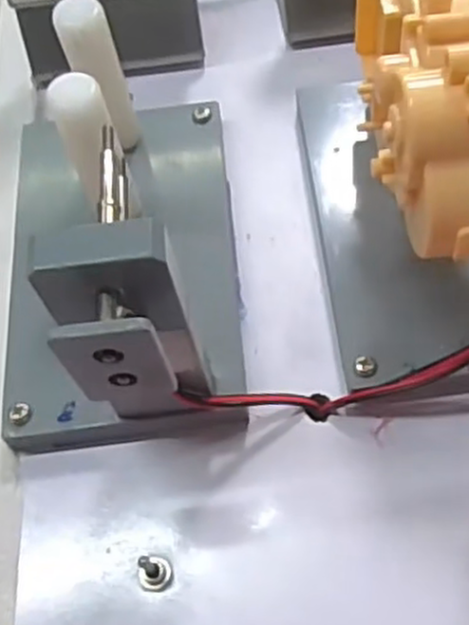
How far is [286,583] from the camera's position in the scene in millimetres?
191

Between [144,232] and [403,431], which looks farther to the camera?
[403,431]

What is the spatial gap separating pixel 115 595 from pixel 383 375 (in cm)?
9.4

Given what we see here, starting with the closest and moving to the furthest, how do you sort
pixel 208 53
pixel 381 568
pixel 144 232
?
1. pixel 144 232
2. pixel 381 568
3. pixel 208 53

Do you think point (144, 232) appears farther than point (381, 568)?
No

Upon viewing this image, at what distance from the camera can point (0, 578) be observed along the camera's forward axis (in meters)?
0.202

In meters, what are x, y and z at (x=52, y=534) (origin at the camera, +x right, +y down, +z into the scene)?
(-0.050, 0.061, 0.206)

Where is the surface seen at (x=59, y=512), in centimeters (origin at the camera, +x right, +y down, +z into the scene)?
(-4.8, 5.6, 20.9)

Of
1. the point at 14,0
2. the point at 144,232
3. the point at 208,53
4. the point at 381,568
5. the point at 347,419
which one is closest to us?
the point at 144,232

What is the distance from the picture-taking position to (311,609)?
0.188 m

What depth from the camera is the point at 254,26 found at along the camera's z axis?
30.1 centimetres

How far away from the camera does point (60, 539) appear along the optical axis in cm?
20.5

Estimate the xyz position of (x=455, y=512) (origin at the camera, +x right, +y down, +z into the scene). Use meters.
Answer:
(0.059, 0.054, 0.193)

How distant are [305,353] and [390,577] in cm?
7.0

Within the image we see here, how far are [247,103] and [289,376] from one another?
0.114 m

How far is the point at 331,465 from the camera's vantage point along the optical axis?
205 millimetres

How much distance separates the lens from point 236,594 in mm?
191

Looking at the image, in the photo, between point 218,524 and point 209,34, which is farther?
point 209,34

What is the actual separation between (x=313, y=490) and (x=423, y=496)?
30 millimetres

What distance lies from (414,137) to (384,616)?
119 mm

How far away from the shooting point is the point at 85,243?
0.152 metres

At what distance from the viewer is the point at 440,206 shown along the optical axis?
175 millimetres

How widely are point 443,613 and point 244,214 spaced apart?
0.140 m
